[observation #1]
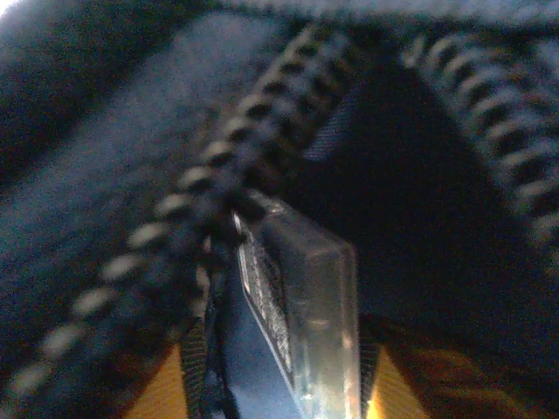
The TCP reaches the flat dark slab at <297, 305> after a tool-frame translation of 3mm right, 10mm up and 2mm forward.
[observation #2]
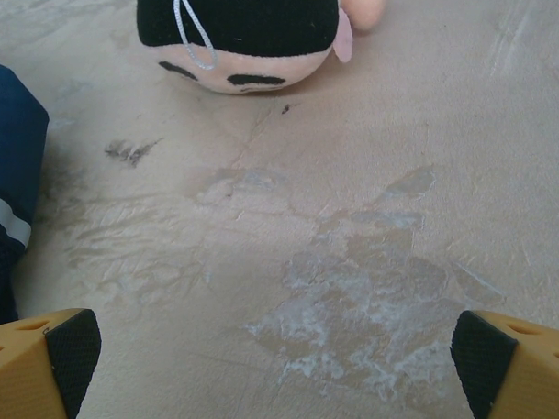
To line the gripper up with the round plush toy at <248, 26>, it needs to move 14mm left.
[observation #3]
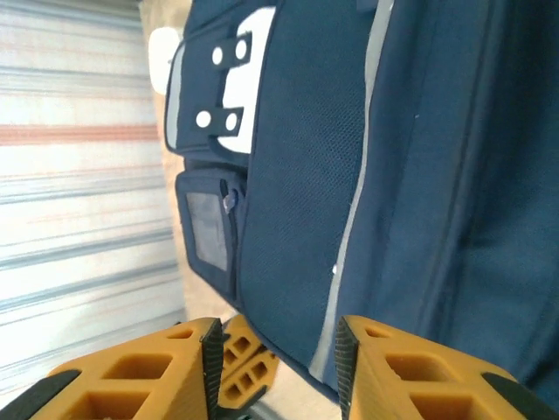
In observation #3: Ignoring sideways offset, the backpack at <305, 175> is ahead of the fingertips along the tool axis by 132mm.
